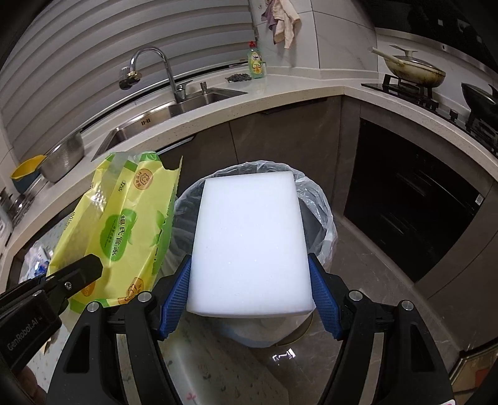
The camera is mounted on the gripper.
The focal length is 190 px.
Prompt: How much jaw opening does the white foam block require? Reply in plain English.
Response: About 6.7cm, judging by the image.

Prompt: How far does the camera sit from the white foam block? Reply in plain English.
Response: Around 11.1cm.

